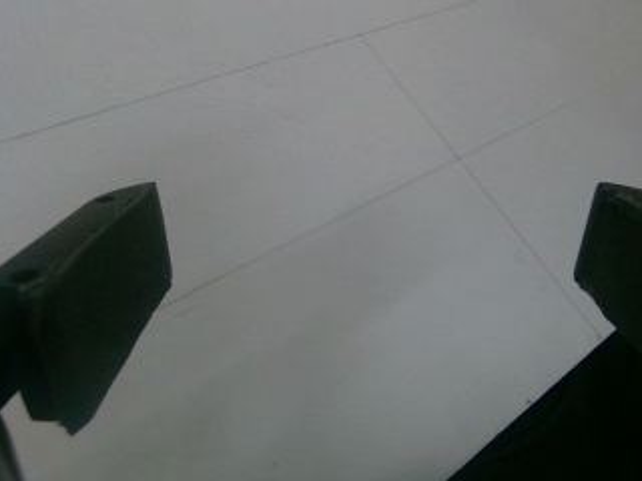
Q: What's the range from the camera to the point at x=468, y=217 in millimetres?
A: 204
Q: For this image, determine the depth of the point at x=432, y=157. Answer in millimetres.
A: 215
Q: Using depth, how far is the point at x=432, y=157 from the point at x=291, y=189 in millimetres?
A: 74
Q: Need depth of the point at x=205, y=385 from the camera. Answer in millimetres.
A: 154
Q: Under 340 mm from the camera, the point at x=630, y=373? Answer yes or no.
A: Yes
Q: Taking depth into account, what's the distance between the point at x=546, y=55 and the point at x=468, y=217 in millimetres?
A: 141
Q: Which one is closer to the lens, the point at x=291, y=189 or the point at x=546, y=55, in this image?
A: point at x=291, y=189
